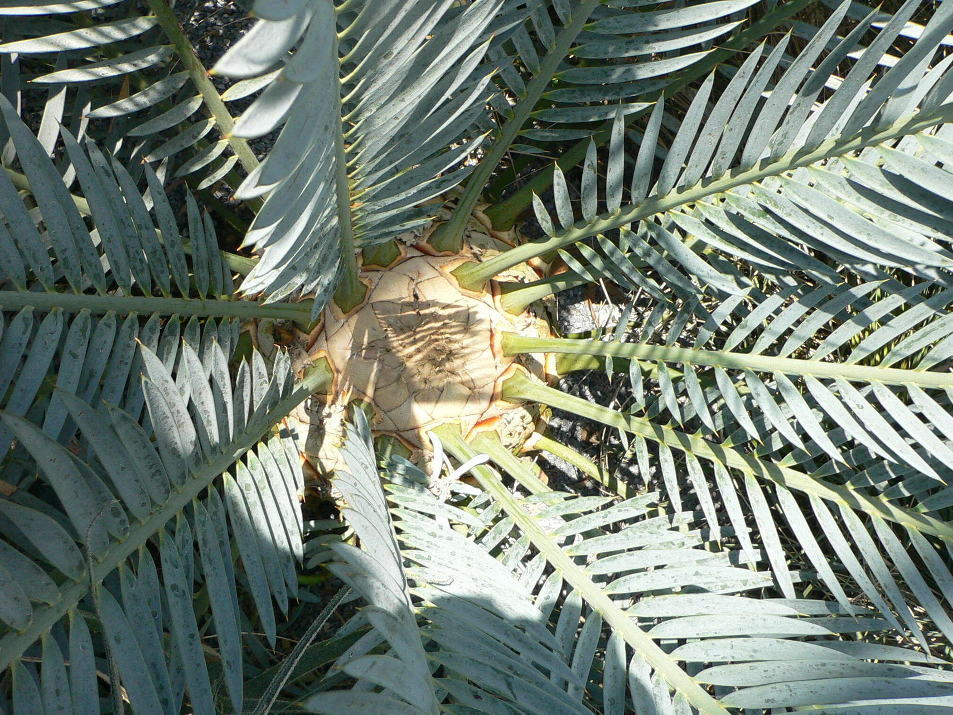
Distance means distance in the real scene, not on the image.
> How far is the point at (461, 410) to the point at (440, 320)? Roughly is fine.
5 in
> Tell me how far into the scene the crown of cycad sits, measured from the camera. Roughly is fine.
45 in
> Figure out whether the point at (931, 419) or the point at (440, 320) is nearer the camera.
The point at (931, 419)
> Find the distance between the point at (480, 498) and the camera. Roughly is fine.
44 in
